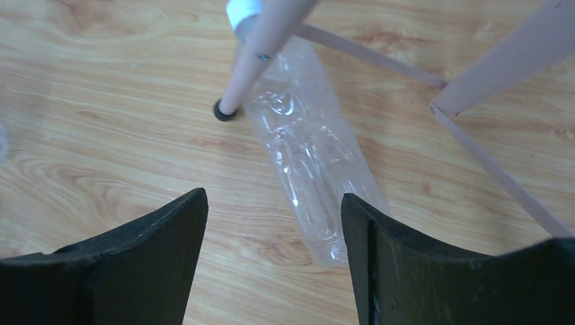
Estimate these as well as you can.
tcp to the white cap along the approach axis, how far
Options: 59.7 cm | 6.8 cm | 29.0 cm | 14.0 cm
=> 14.0 cm
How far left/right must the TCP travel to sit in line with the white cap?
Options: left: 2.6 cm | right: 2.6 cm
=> left: 2.6 cm
